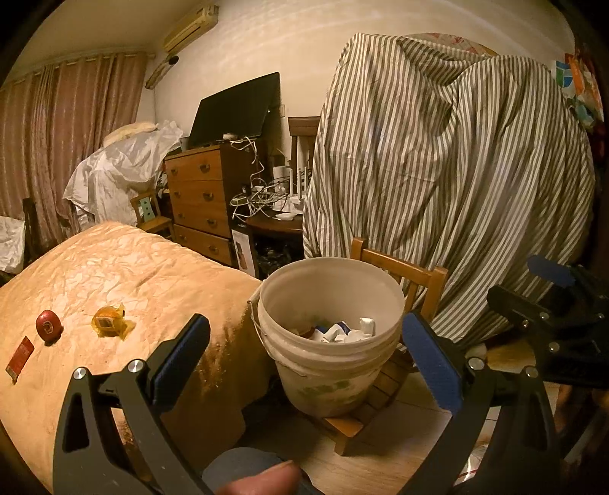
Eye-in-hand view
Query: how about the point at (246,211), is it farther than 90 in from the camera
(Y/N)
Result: N
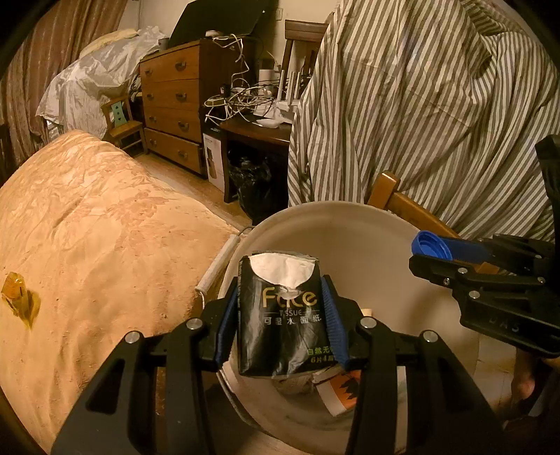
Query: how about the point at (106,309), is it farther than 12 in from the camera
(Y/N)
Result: N
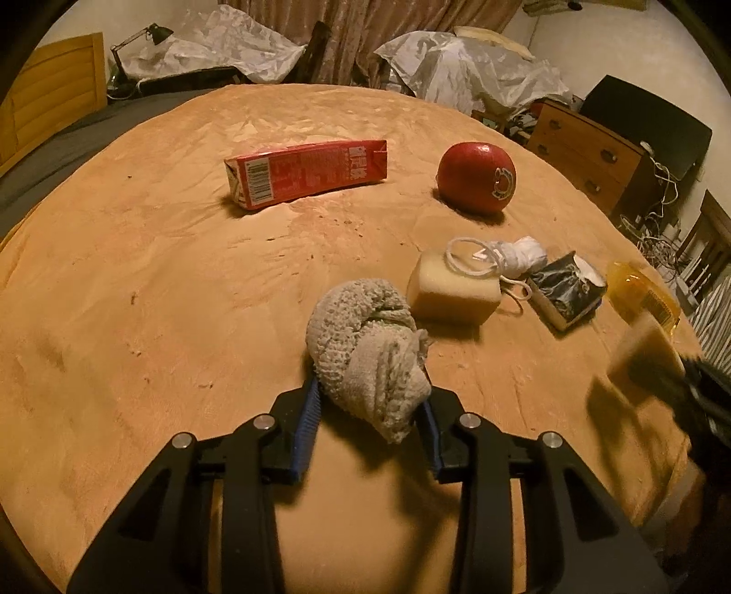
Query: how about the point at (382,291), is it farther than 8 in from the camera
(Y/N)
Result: N
